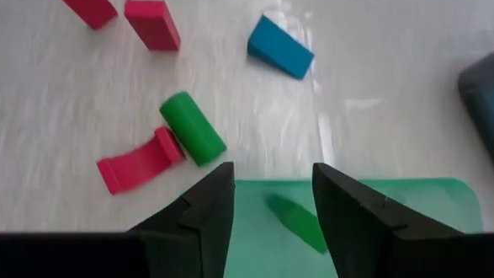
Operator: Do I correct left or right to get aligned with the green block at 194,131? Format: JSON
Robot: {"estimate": "left"}
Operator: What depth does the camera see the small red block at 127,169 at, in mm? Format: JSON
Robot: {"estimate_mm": 228}
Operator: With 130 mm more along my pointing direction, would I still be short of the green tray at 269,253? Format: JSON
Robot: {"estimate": false}
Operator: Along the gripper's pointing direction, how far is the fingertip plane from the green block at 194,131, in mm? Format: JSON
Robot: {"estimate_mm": 117}
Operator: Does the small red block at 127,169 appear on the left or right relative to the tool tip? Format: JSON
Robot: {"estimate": "left"}
